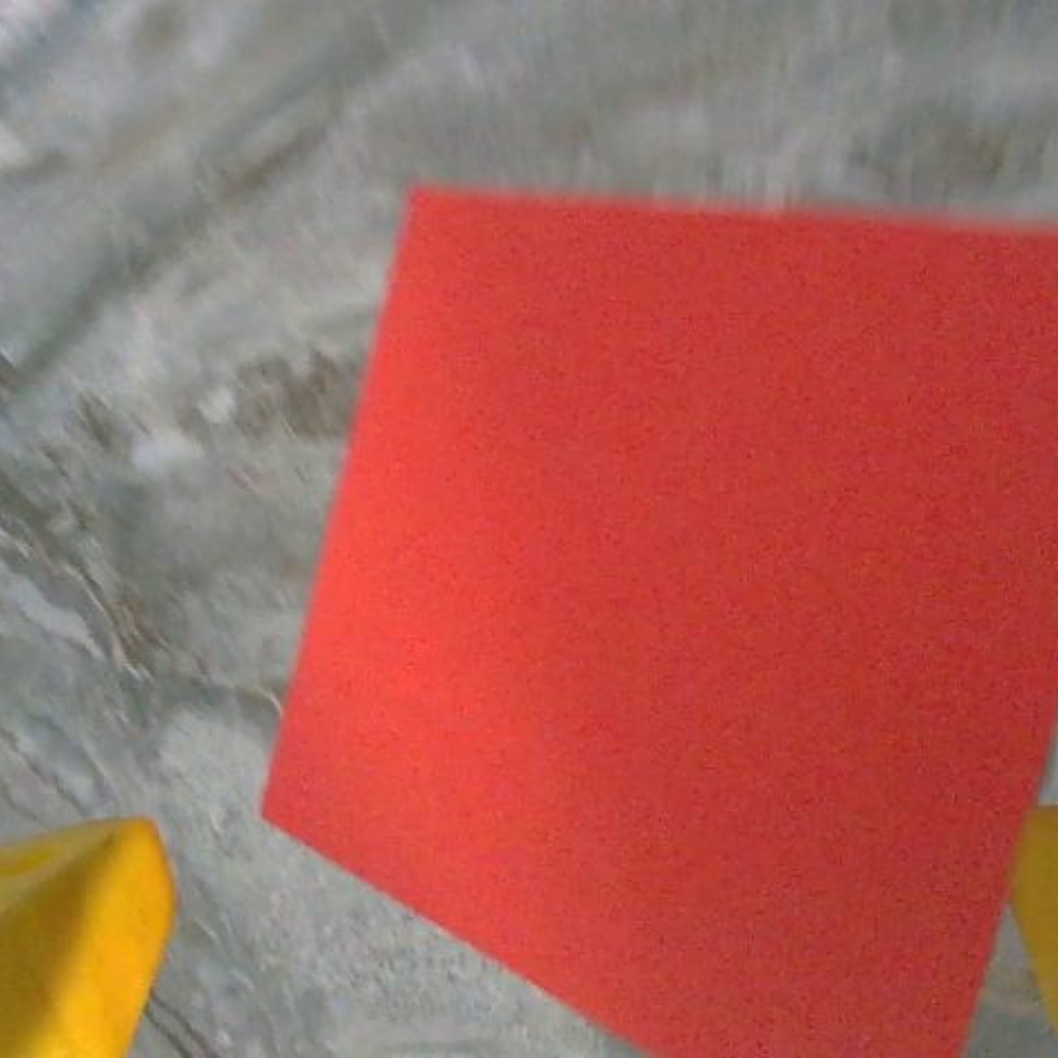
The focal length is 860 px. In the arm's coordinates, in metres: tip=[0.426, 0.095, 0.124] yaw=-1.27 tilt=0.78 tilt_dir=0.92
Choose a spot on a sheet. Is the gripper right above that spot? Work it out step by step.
Sheet: at (724, 596)
Spot straight below the gripper: (836, 766)
Offset right in the picture ≈ -0.023 m
Offset up in the picture ≈ 0.037 m
Picture right, in the arm's axes = (cos(yaw), sin(yaw)) = (cos(-1.27), sin(-1.27)) = (0.296, -0.955)
Picture up, in the arm's axes = (-sin(yaw), cos(yaw)) = (0.955, 0.296)
Move = offset right · picture right + offset up · picture up = -0.023 · (0.296, -0.955) + 0.037 · (0.955, 0.296) = (0.029, 0.033) m
Goal = tip + move = (0.426, 0.095) + (0.029, 0.033) = (0.455, 0.128) m
Distance to move = √(0.029² + 0.033²) = 0.044 m
Lined up (within 0.02 m)? 0.044 ≥ 0.02, so no
